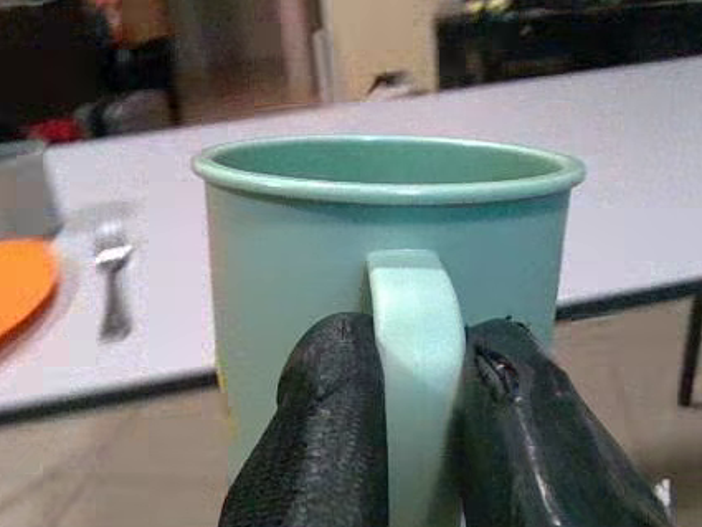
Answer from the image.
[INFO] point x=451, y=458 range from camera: 8.5 centimeters.
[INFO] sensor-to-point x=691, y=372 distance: 119.0 centimeters.
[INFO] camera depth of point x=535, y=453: 6.3 centimeters.
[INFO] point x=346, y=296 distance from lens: 10.7 centimeters.
